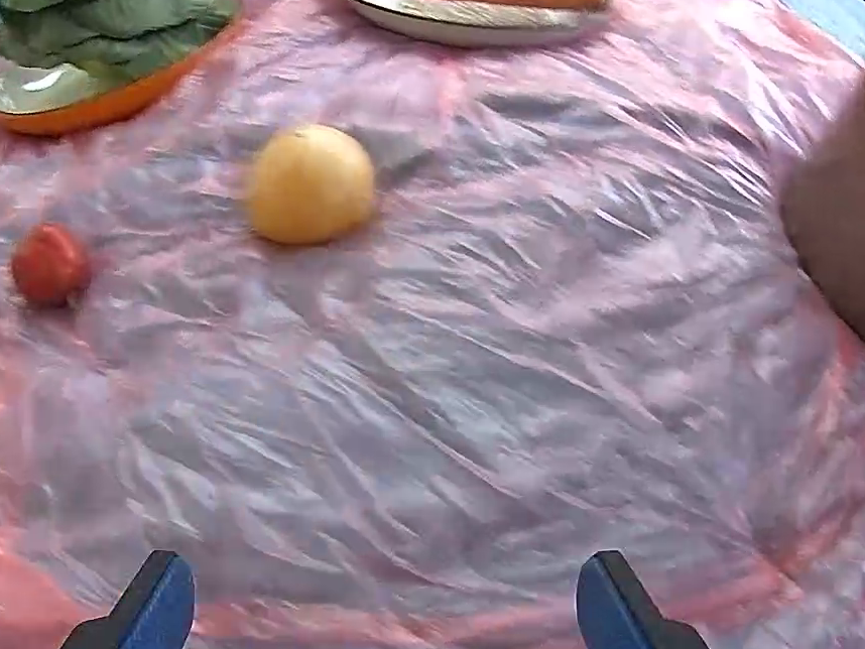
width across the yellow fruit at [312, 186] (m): 0.05
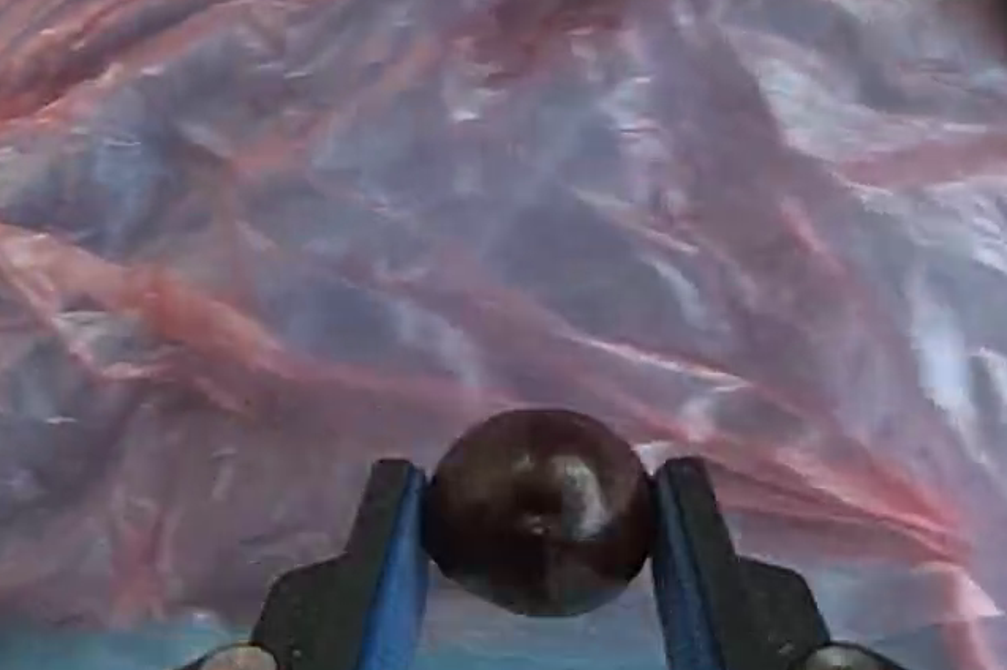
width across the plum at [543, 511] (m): 0.03
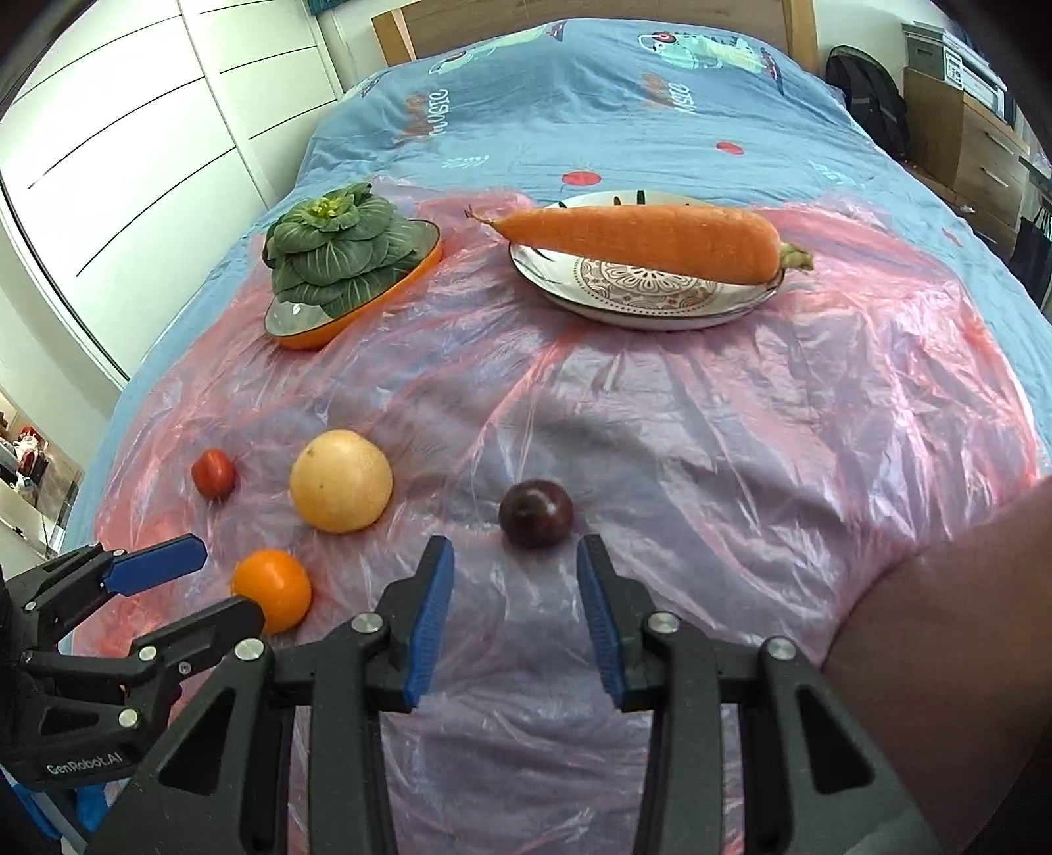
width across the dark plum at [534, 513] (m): 0.03
